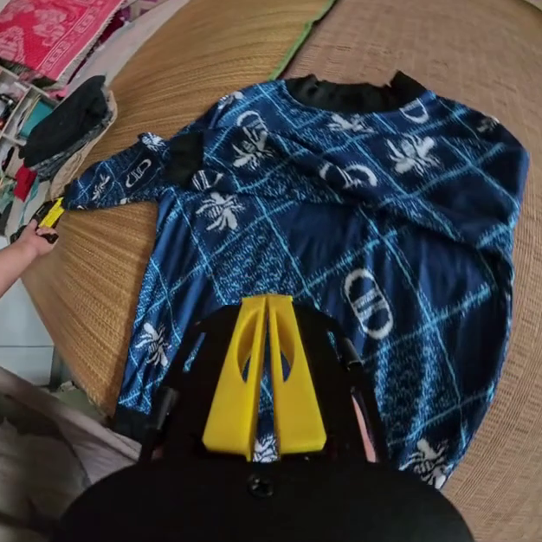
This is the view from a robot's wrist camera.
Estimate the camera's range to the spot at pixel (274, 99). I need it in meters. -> 0.359 meters.
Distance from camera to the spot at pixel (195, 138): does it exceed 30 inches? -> No.
